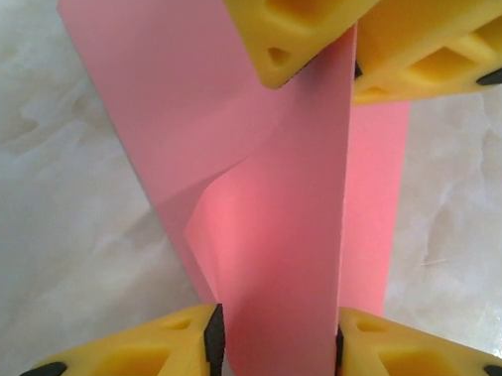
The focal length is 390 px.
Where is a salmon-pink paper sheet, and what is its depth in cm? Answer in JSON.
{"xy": [272, 185], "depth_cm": 12.5}
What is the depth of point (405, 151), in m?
0.136
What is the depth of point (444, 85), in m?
0.079
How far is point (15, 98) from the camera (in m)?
0.137
